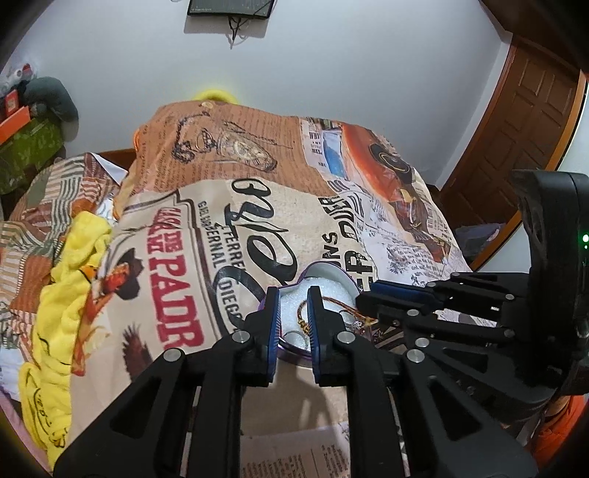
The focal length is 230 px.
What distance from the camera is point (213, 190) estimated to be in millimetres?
311

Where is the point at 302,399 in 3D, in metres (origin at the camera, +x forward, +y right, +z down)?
(0.148, 0.006, 0.131)

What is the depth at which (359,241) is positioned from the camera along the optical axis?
307 mm

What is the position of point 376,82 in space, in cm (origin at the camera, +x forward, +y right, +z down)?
(110.7, 50.4, -96.3)

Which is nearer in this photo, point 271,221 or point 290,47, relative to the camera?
point 271,221

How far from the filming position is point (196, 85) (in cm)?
90.7

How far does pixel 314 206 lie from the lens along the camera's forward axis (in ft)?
1.10

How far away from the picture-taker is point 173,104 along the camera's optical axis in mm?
454

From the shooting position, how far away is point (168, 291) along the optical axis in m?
0.17

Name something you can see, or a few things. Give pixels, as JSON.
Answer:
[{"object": "door", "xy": [515, 121]}]

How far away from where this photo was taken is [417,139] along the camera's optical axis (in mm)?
1506

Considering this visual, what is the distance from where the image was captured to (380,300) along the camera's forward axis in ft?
0.46

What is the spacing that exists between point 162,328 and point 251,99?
4.086ft

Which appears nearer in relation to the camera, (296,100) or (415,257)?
(415,257)

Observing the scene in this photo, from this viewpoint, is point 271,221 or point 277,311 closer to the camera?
point 277,311

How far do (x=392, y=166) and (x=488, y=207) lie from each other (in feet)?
5.10

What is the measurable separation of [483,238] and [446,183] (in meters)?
0.82

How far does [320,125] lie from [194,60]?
0.82 meters
